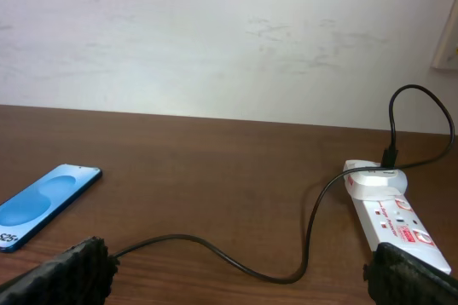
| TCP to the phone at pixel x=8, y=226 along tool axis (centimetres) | 17 |
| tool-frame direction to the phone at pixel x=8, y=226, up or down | down |
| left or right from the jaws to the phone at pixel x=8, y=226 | left |
